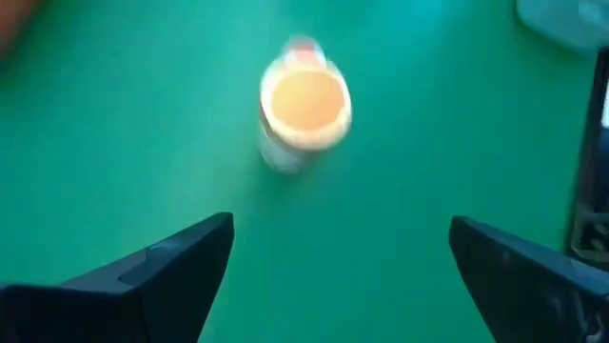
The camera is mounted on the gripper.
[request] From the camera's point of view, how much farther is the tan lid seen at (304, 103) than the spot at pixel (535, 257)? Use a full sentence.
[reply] Along the viewing axis, the tan lid seen at (304, 103) lies beyond the spot at pixel (535, 257) by 0.136 metres.
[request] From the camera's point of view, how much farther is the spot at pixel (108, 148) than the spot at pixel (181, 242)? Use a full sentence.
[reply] Along the viewing axis, the spot at pixel (108, 148) lies beyond the spot at pixel (181, 242) by 0.195 metres.
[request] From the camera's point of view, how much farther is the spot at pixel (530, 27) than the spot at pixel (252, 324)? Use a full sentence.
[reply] Along the viewing axis, the spot at pixel (530, 27) lies beyond the spot at pixel (252, 324) by 0.102 metres.
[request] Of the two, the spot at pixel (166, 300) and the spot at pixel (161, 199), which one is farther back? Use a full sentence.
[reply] In terms of distance to the camera, between the spot at pixel (166, 300) and the spot at pixel (161, 199) the larger belongs to the spot at pixel (161, 199).
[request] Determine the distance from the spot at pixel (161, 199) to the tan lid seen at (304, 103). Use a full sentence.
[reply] distance from the spot at pixel (161, 199) to the tan lid seen at (304, 103) is roughly 0.160 metres
